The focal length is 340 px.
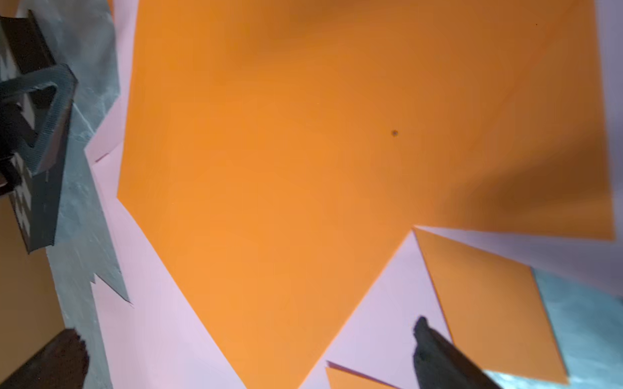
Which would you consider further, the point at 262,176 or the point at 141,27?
the point at 141,27

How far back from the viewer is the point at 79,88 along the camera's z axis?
30.2 cm

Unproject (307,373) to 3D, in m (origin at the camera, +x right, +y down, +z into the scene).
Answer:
(-0.005, 0.089, 0.195)

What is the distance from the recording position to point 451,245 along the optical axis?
0.436ft

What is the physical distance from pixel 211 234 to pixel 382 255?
0.118 metres

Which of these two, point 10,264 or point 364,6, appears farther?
point 10,264

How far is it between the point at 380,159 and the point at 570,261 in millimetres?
60

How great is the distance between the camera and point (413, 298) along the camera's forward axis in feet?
0.483

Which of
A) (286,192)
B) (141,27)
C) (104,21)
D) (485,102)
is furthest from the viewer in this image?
(104,21)

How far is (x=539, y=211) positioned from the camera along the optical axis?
0.379ft

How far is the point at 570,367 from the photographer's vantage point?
12.3 centimetres

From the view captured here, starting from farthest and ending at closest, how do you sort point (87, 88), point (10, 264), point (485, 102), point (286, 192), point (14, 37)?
point (10, 264) > point (14, 37) > point (87, 88) > point (286, 192) > point (485, 102)

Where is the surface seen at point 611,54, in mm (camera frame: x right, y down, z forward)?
(74, -34, 97)

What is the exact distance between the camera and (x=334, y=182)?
6.06 inches

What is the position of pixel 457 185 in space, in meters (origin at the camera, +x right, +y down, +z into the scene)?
(0.048, -0.004, 0.126)

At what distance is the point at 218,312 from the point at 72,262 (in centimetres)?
36.7

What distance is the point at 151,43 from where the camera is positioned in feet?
0.688

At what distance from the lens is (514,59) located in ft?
0.353

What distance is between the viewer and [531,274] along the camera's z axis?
0.399ft

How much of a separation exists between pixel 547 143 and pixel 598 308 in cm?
4.5

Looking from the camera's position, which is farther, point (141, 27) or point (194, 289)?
point (194, 289)

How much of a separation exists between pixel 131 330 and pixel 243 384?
0.612 feet

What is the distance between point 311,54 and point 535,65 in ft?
0.250
